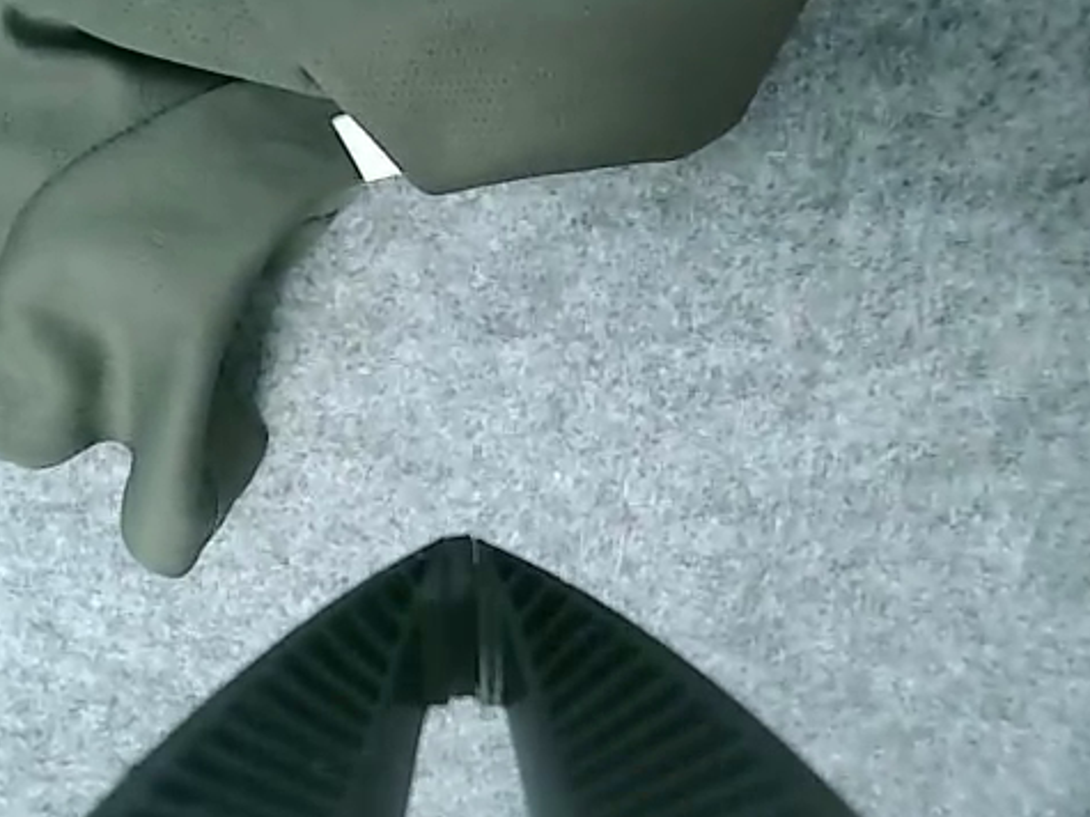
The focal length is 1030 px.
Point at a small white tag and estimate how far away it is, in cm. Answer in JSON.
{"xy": [377, 168], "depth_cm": 18.5}
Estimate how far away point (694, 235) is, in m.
0.203
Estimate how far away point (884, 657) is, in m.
0.227
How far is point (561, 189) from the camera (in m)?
0.202
